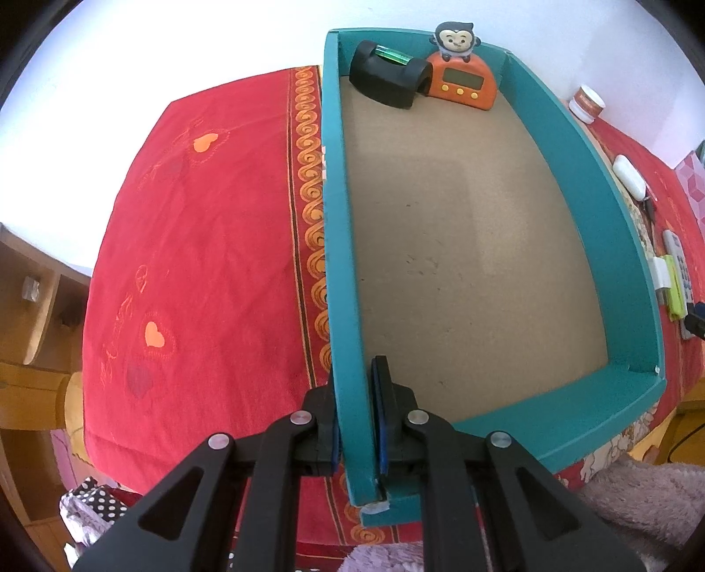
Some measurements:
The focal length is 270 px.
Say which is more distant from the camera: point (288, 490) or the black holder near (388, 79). It's the black holder near (388, 79).
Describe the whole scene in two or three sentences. A teal-sided box with a plain brown bottom sits on a table covered by a red cloth with orange hearts and a swirled border. At the far end of the box are a black object with a green item on it and an orange timer topped with a monkey figure. Dark gripper fingers reach in from the bottom, and various small items lie on the cloth to the right of the box.
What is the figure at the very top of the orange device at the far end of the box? A monkey figure
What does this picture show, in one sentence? A gripper's dark fingers are at the near side of a teal open box on a red tablecloth, with an orange monkey timer and a black object at the box's far end.
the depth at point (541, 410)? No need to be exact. Roughly 4 inches from the viewpoint.
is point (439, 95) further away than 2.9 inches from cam Yes
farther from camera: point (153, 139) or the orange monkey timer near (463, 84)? Point (153, 139) is more distant.
